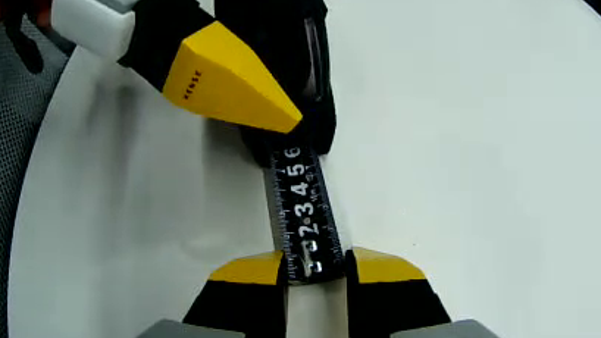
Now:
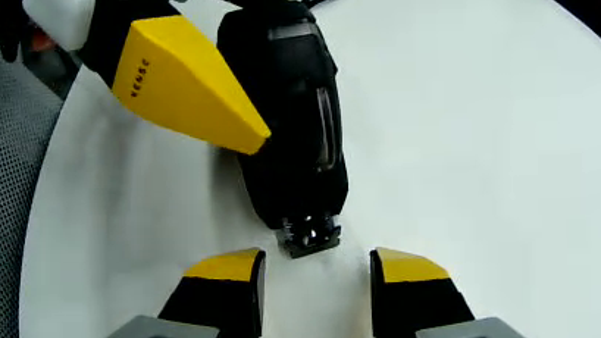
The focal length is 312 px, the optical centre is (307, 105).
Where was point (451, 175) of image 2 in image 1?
[445, 137]
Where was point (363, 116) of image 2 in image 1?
[359, 77]
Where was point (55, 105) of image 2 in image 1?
[58, 68]
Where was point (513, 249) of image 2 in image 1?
[506, 216]
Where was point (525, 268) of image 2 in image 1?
[518, 237]
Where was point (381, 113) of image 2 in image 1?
[377, 75]
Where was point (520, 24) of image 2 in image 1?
[523, 0]
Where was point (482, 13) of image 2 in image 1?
out of view
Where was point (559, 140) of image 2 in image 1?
[557, 113]
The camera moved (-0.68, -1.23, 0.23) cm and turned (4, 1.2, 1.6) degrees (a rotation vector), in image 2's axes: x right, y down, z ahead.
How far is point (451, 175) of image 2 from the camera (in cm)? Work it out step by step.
Match in image 1: (445, 137)
Lens distortion: too large to triangulate
Depth by eye ~ 15.9 cm
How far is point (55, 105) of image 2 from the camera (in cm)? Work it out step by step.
Match in image 1: (58, 68)
Lens distortion: too large to triangulate
Depth by eye ~ 21.8 cm
